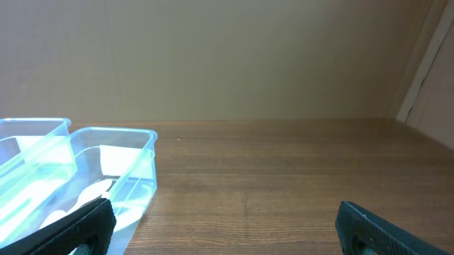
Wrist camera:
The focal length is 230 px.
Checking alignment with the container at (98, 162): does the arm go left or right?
Left, judging by the image.
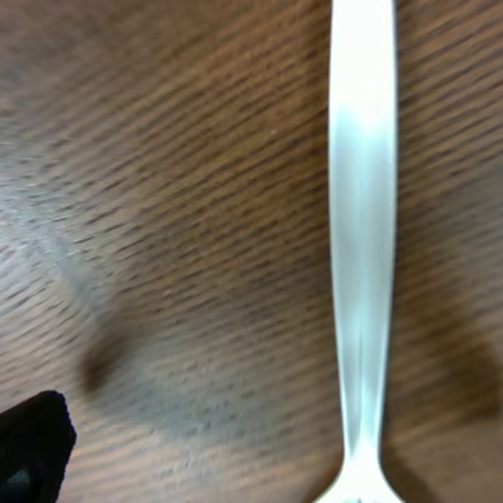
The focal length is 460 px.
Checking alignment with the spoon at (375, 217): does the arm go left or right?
Right, judging by the image.
